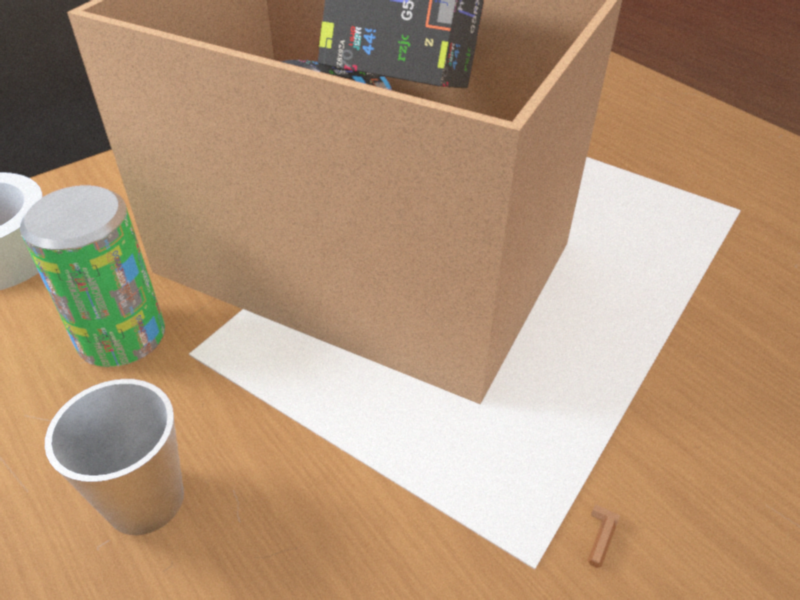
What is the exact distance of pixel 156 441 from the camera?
1.442ft

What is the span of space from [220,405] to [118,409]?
87 millimetres

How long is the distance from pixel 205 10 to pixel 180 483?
353mm

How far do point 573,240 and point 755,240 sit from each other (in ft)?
0.54

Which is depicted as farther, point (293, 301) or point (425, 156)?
point (293, 301)

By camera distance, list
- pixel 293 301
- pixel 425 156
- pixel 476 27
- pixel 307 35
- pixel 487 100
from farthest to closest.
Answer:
pixel 307 35
pixel 487 100
pixel 293 301
pixel 476 27
pixel 425 156

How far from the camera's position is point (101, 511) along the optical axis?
404 mm

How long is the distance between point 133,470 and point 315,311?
0.613ft

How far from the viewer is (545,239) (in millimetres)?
515

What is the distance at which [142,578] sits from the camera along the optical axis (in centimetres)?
40.9

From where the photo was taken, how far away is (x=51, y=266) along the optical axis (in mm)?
449

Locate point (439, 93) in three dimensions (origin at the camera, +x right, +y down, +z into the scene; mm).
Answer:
(33, -171, 582)

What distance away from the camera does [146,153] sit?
0.49 meters

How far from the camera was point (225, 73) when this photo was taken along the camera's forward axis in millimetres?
411

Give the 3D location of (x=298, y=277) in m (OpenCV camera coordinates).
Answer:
(-0.073, -0.016, 0.503)

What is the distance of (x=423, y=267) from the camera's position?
0.44m

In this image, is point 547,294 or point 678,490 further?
point 547,294
